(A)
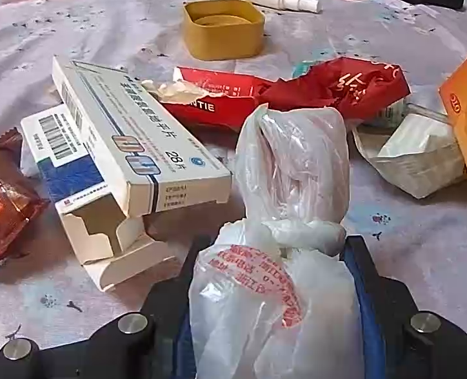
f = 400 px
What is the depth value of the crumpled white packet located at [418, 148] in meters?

about 0.178 meters

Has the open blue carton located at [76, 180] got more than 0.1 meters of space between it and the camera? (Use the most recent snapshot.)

yes

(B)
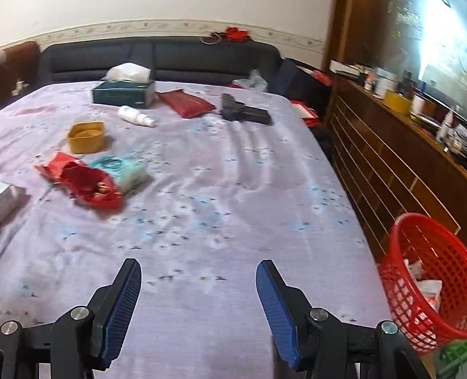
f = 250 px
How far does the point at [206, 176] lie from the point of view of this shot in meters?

about 0.359 meters

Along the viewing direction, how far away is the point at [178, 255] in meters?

about 0.242 meters

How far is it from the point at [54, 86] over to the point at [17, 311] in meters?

about 0.851 meters

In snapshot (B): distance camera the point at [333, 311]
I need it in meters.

about 0.212 meters

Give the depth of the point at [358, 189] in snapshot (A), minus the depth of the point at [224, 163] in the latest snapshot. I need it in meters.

-0.187 meters

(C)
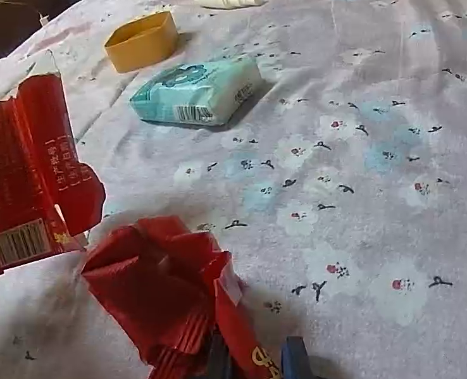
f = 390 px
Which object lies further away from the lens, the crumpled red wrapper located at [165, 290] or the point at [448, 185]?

the point at [448, 185]

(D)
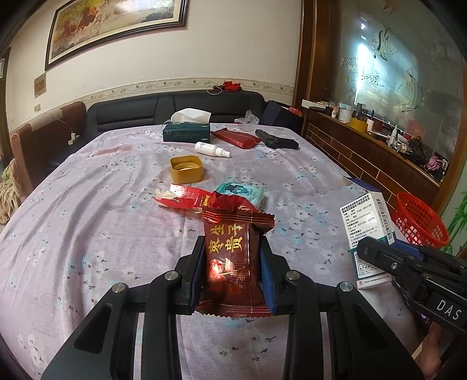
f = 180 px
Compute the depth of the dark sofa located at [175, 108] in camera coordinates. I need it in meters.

about 1.374 meters

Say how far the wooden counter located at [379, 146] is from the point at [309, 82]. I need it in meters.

about 0.890 meters

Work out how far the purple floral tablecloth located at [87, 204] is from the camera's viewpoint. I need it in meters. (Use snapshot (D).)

about 0.252 meters

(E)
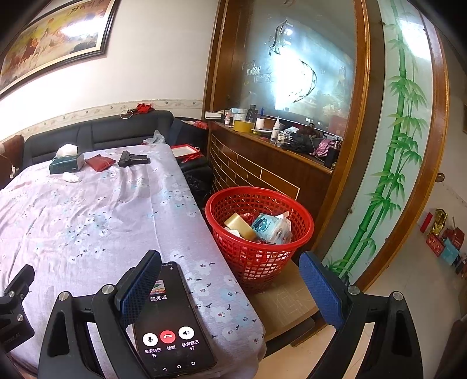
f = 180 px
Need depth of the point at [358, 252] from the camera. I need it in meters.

about 0.534 meters

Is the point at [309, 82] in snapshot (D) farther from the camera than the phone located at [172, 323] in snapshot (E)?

yes

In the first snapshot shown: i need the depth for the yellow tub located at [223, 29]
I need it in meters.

about 0.296 meters

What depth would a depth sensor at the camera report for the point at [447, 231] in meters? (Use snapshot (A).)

about 0.183 meters

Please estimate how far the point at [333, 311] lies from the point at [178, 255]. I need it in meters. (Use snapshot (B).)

about 0.166 meters

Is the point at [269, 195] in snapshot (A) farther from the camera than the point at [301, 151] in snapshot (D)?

no

